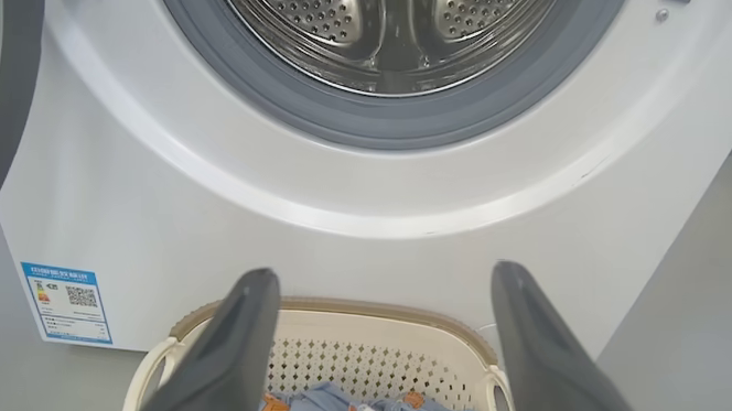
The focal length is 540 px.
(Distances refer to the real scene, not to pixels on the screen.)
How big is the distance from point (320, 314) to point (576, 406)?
17.45 inches

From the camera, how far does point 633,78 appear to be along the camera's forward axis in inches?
15.07

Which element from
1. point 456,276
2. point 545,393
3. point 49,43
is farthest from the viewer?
point 456,276

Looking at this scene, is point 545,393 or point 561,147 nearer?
point 545,393

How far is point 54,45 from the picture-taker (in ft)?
1.207

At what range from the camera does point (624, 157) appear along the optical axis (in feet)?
1.335

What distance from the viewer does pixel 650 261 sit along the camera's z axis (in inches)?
18.61

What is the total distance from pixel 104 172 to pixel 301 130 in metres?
0.155

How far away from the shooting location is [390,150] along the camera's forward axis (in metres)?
0.434

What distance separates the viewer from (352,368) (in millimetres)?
536

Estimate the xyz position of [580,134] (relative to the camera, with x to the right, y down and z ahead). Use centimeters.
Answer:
(16.7, -5.4, 41.1)

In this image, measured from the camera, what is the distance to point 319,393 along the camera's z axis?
501 mm

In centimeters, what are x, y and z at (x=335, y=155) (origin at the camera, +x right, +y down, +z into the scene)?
(-2.3, -3.9, 43.5)

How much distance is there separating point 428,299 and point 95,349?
0.348 m

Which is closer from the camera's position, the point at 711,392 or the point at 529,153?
the point at 529,153

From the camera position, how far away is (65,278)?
498 mm

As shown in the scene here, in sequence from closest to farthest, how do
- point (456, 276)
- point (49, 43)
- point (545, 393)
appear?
point (545, 393) < point (49, 43) < point (456, 276)

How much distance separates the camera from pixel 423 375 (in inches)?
20.90

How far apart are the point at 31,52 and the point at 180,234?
0.612ft

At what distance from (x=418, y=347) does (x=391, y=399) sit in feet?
0.210

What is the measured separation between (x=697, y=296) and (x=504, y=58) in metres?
0.605

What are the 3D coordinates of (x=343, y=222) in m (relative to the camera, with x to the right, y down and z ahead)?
(-0.018, 0.015, 0.463)

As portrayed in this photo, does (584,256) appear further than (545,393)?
Yes
